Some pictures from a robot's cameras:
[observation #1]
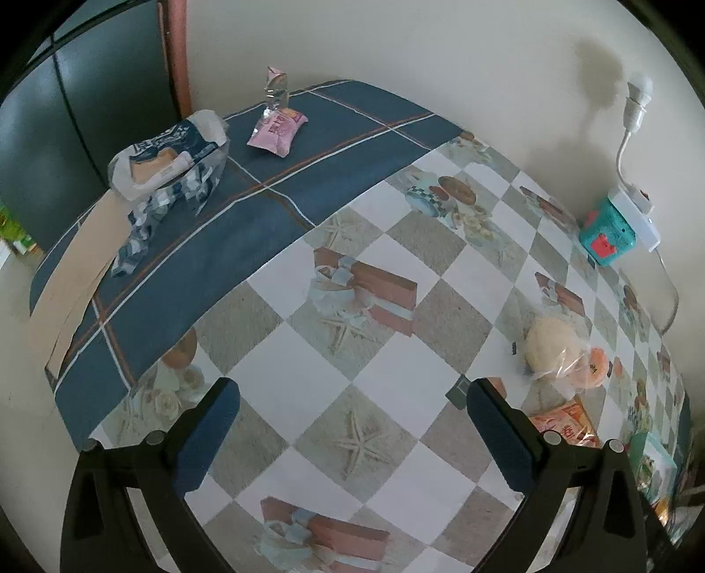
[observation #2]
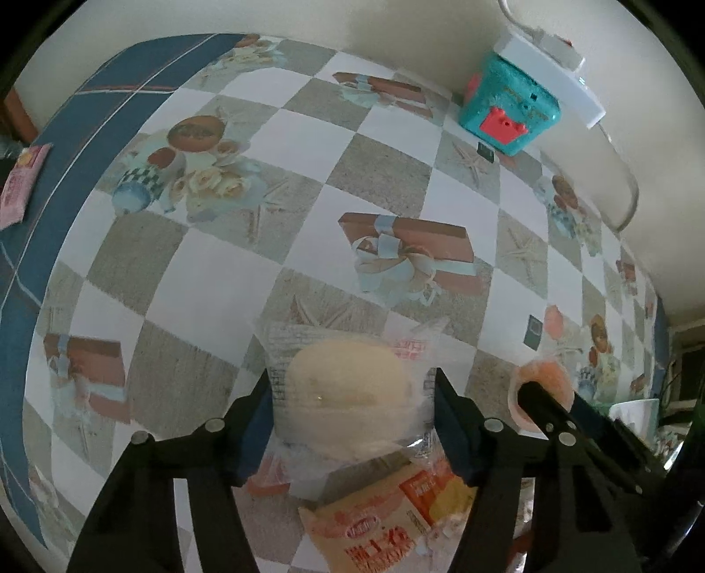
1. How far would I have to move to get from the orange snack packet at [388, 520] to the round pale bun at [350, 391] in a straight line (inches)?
It comes to 3.0 inches.
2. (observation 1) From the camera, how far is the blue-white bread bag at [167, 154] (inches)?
Depth: 8.8 inches.
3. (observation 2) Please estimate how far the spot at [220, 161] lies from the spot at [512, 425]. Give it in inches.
It's about 11.1 inches.
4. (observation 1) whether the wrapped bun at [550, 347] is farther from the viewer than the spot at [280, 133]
no
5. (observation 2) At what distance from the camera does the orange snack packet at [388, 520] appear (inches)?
That's 4.0 inches.
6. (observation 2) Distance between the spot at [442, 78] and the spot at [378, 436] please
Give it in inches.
Somewhere around 13.3 inches.
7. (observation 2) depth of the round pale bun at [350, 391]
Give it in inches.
The camera is 3.9 inches from the round pale bun at [350, 391].
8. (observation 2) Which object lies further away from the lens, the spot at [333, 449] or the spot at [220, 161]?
The spot at [220, 161].
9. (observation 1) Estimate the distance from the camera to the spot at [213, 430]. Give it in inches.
Its depth is about 3.1 inches.
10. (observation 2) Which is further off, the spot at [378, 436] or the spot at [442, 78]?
The spot at [442, 78] is farther.
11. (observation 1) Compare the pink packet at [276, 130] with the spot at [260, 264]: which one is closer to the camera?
The spot at [260, 264], it seems.
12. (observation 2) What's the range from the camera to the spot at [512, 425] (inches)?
About 6.3 inches from the camera.
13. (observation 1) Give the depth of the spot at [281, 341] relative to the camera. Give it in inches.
That's 7.6 inches.
